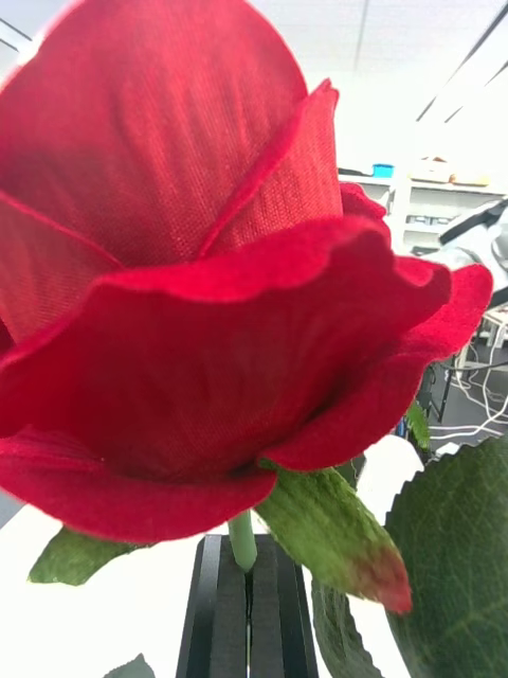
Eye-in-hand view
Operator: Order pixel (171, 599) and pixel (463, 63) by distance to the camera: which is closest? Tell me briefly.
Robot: Of pixel (463, 63) and pixel (171, 599), the one nearer the lens is pixel (171, 599).
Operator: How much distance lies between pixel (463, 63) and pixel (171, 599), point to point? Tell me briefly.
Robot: Measured in 3D, the distance from pixel (463, 63) to pixel (171, 599) is 4.80 m.
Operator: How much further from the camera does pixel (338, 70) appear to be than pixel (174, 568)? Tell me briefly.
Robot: How much farther pixel (338, 70) is than pixel (174, 568) from the camera: 3.57 m.
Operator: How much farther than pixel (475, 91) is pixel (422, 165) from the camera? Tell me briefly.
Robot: Pixel (422, 165) is farther from the camera than pixel (475, 91) by 0.88 m.
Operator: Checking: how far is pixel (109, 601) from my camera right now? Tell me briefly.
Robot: The camera sees pixel (109, 601) at a depth of 0.53 m.
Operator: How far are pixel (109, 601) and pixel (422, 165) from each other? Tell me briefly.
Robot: The segment joining pixel (109, 601) and pixel (422, 165) has a length of 5.83 m.
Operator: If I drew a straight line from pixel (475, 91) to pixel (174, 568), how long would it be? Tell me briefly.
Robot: The straight-line distance between pixel (475, 91) and pixel (174, 568) is 5.38 m.
